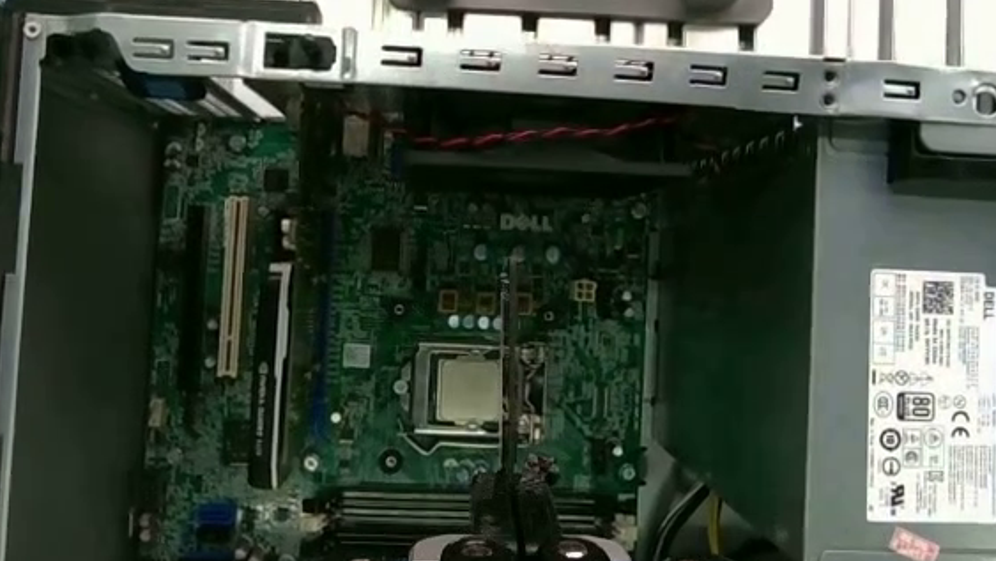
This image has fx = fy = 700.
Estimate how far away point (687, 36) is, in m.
0.38
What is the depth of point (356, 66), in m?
0.20
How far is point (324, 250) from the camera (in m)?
0.33
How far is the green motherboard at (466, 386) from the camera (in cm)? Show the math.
Real size ≈ 24.2 cm
Edge pixels: (153, 367), (640, 397)
Size in pixels = √((640 − 153)² + (397 − 367)²) = 488 px
Depth = focal length × real size ÷ size in pixels = 700 × 24.2 ÷ 488 = 34.7 cm
